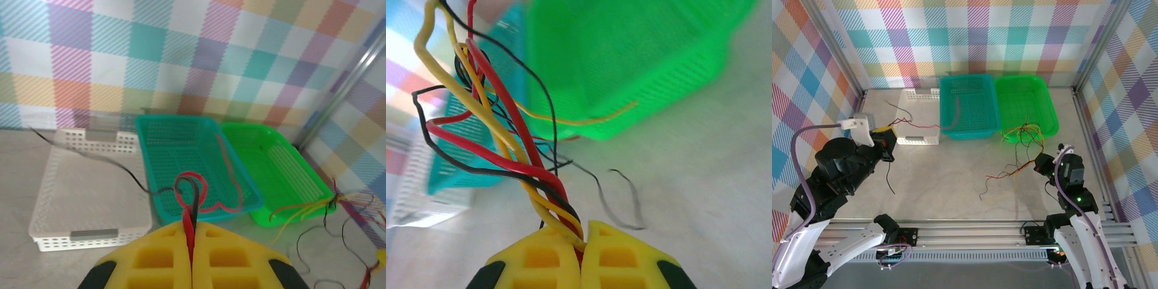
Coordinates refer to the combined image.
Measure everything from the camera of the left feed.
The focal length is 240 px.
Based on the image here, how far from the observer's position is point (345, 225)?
2.421ft

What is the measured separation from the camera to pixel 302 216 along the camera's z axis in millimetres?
601

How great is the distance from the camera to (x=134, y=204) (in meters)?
0.574

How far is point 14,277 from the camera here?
40.5cm

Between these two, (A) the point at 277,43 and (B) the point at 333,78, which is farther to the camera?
(B) the point at 333,78

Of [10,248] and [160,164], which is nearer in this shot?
[10,248]

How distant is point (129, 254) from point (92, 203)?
0.531 metres

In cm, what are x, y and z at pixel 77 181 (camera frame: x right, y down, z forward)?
(-27.6, 8.9, 57.7)

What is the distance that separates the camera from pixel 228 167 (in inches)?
26.51

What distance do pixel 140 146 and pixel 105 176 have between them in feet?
0.411

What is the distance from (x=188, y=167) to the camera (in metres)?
0.723

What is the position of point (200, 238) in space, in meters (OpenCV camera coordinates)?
(0.004, 0.030, 0.076)

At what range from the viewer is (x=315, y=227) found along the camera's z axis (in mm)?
691

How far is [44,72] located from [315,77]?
32.79 inches

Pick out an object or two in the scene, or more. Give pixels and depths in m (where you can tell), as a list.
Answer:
- teal basket (151, 180): 0.515 m
- red cable (188, 230)
- reddish strand (228, 165)

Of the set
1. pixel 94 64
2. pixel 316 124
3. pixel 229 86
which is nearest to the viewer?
pixel 94 64

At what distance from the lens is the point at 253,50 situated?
0.686 metres

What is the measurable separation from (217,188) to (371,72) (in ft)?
2.191
